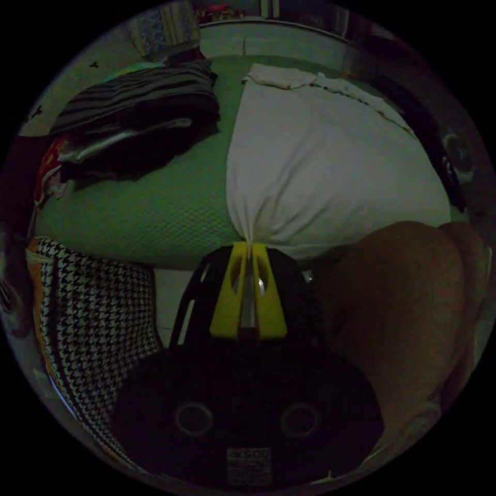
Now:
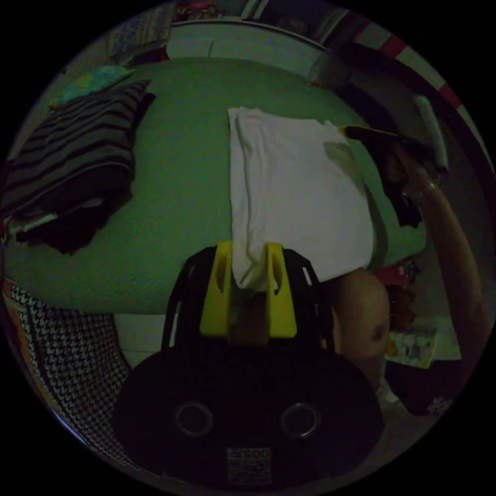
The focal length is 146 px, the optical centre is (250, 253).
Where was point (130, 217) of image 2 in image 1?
[216, 146]
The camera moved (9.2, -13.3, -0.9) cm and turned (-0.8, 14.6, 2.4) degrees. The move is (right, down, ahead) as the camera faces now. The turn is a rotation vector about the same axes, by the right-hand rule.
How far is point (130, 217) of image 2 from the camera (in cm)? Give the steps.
Match in image 1: (216, 146)
Lens distortion: too large to triangulate
Depth: about 20.7 cm
